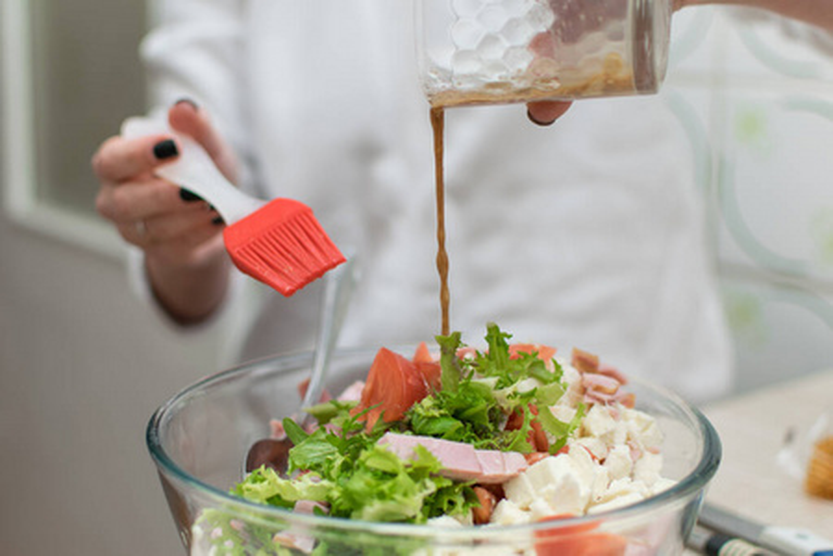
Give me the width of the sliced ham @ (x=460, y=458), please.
Probably around 0.6 inches.

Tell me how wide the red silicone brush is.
Somewhere near 1.5 inches.

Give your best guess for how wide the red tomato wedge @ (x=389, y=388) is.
That'd be about 1.1 inches.

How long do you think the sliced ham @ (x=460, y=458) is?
About 2.6 inches, I think.

